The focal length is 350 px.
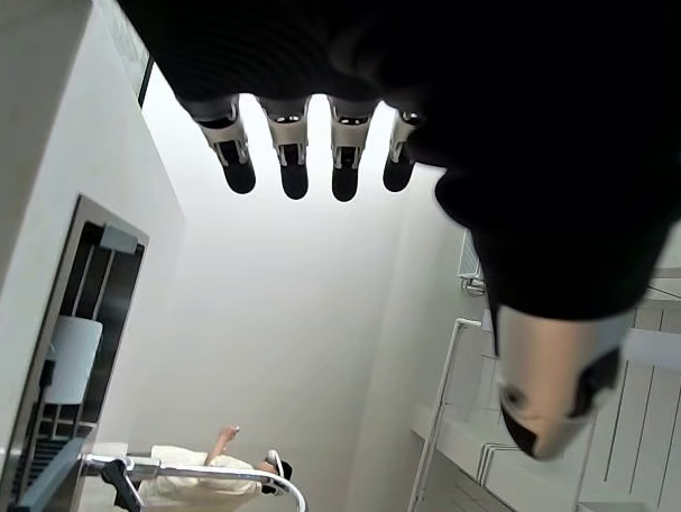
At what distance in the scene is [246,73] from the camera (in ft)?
0.27

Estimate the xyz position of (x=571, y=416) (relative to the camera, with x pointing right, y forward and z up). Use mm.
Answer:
(46, 68, -32)

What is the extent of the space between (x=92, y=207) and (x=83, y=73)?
127mm

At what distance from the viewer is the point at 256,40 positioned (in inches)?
2.85

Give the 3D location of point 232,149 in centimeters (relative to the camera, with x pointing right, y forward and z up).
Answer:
(-4.5, 14.9, 4.4)

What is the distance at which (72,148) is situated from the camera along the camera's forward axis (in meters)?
0.29

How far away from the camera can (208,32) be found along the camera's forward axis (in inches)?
2.81

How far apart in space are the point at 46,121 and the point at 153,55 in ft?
0.83

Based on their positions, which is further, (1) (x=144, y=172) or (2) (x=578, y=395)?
(1) (x=144, y=172)

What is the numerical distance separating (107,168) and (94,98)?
0.264 ft

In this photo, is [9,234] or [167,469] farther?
[167,469]

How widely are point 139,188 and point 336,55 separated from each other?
51.4 centimetres

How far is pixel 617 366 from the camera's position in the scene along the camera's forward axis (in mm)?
64

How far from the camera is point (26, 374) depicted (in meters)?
0.30

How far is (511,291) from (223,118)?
0.11m

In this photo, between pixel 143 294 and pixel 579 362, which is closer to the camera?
pixel 579 362

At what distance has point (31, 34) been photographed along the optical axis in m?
0.26

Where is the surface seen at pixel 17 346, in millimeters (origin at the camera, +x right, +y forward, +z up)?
(-257, 274, -72)

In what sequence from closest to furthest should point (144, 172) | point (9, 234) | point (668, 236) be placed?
point (668, 236) < point (9, 234) < point (144, 172)

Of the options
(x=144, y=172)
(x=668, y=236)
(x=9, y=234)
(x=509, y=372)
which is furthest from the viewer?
(x=144, y=172)

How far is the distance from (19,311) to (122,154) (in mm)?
205

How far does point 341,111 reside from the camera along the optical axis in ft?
0.40

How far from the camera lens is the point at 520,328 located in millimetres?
64
